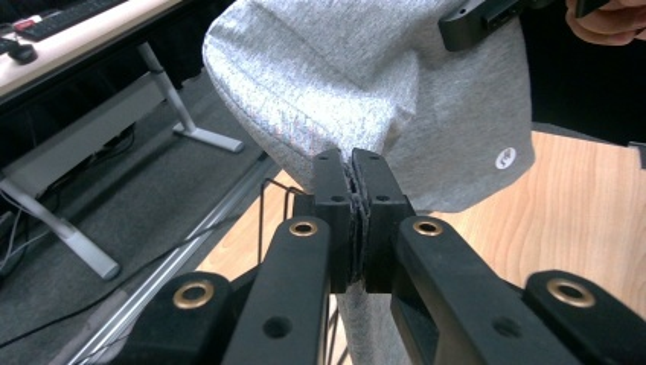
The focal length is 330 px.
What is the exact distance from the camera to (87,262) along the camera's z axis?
1284 mm

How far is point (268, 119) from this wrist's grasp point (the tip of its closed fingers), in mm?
53

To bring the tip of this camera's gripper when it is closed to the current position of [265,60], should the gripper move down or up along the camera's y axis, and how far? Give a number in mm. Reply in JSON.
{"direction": "up", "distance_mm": 65}

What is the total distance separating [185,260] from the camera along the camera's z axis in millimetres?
1250

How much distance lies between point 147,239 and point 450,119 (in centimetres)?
143.4

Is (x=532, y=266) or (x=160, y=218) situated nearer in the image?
(x=532, y=266)

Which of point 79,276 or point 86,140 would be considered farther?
point 86,140

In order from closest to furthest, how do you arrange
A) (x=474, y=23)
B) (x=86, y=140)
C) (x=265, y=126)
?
(x=265, y=126), (x=474, y=23), (x=86, y=140)

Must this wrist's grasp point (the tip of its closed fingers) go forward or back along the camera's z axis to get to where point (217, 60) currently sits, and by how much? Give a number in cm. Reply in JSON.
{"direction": "forward", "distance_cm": 3.6}

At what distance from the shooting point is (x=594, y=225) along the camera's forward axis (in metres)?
0.400

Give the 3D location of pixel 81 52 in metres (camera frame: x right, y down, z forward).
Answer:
(-0.659, -0.356, 0.897)

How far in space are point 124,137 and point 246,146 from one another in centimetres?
76.0

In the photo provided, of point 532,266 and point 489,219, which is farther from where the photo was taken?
point 489,219

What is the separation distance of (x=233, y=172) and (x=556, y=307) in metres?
1.563

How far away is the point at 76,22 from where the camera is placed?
105.8cm

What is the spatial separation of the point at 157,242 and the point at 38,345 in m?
0.481

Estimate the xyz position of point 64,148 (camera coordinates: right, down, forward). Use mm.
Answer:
(-1048, -138, 1335)

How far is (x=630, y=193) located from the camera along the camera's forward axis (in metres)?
0.423

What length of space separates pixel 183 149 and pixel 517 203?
1643mm

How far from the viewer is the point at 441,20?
16.7 cm

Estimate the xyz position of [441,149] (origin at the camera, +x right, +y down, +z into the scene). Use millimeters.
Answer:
(71, -19, 195)

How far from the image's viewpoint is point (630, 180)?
17.21 inches

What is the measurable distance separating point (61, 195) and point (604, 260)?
206.3 cm

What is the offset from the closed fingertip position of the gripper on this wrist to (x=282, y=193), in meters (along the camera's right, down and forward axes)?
(-0.072, 0.012, 0.412)

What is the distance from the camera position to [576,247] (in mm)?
386

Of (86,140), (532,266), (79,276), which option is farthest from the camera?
(86,140)

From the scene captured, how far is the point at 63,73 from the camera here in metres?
0.852
